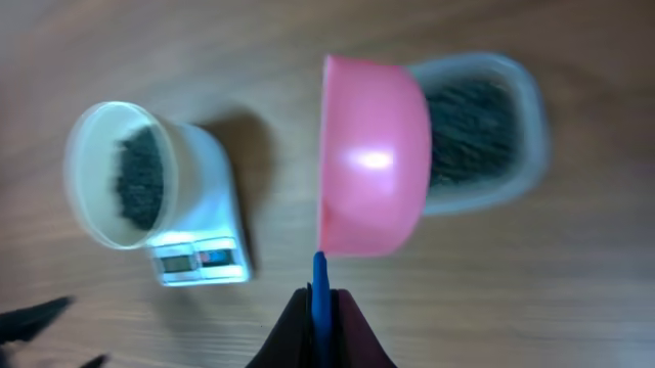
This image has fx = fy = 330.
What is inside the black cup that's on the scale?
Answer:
The cup on the scale is white, not black, and it has some dark material in it.
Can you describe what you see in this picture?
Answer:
A pink scoop or bowl with a blue handle is held above a wooden surface, near a white cup of dark material on a small digital scale and a pale tray holding more dark material.
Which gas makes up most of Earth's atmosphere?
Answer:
Nitrogen
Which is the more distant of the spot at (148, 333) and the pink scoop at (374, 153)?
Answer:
Between the spot at (148, 333) and the pink scoop at (374, 153), the object deeper in the scene is the spot at (148, 333).
